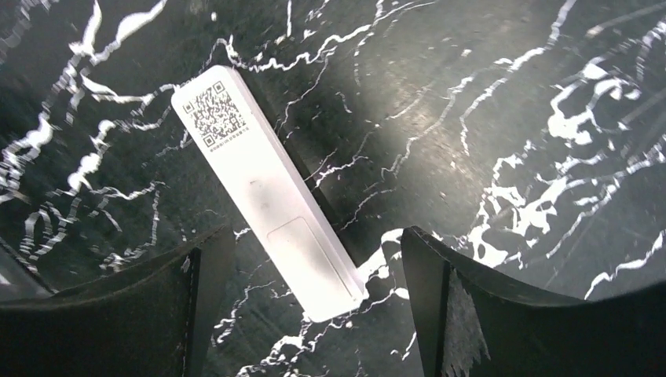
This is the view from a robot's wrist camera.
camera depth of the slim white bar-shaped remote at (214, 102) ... 172 mm
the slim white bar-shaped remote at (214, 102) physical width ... 38 mm
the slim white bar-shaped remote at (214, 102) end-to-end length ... 149 mm
